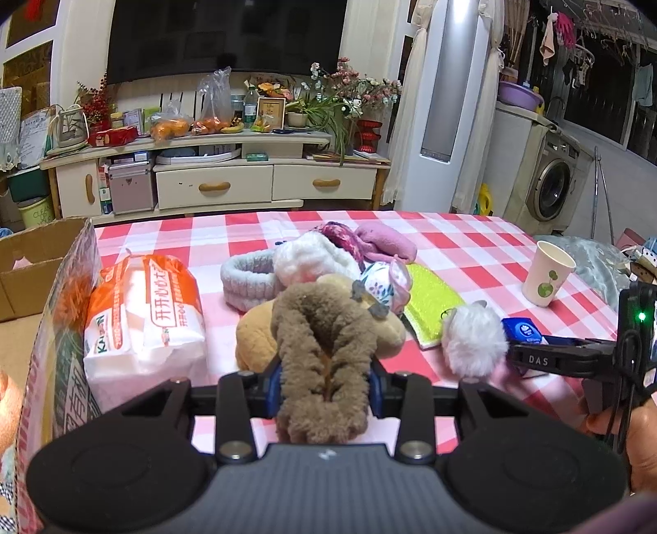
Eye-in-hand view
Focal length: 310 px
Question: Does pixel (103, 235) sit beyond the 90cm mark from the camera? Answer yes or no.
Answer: No

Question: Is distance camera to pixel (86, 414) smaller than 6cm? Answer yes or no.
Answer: No

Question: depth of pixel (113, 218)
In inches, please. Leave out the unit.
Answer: 45

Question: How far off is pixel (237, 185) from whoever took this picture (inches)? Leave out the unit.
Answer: 50

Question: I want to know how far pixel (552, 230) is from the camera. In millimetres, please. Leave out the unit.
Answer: 1987

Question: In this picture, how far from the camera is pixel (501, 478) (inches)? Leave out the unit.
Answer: 2

